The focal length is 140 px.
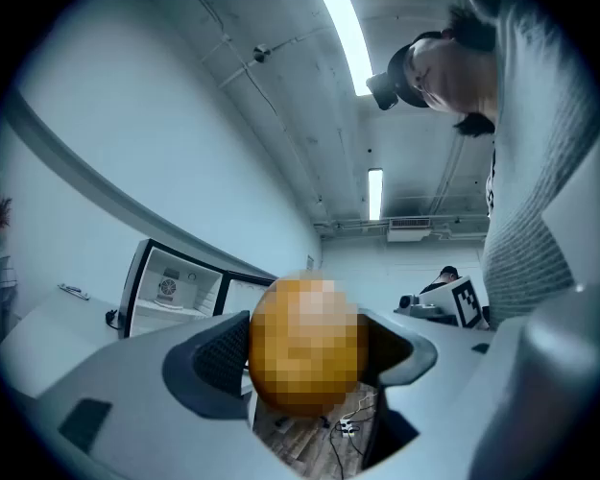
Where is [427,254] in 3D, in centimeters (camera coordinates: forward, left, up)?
(281.8, -308.9, -36.8)

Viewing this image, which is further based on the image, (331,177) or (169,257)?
(331,177)

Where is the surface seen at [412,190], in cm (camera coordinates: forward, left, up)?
(237.8, -224.6, 99.2)

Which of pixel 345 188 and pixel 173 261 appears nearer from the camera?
pixel 173 261

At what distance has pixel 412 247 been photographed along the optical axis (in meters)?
3.038

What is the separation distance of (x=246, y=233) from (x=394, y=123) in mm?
2492

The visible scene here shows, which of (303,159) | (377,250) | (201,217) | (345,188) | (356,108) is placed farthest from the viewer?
(377,250)

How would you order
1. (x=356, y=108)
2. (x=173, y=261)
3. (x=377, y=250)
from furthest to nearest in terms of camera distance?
(x=377, y=250) → (x=356, y=108) → (x=173, y=261)

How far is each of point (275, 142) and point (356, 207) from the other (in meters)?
2.181

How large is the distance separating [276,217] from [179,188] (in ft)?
4.660

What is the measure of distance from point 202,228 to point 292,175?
1.775m

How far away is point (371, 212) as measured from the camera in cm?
239.1

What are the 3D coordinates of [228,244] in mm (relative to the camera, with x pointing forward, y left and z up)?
(1449, 764, -47)

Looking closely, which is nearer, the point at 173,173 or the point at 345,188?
the point at 173,173

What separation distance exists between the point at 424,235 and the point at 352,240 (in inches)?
69.49

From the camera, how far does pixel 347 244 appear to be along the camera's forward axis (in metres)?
3.774

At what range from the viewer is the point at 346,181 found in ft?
8.395

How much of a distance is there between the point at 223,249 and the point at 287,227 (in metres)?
1.289

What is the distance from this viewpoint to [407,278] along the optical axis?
2.821m

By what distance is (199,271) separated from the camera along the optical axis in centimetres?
74.5

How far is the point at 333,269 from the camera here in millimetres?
3634

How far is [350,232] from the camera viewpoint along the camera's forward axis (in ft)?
12.423

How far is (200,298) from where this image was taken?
71.2 centimetres
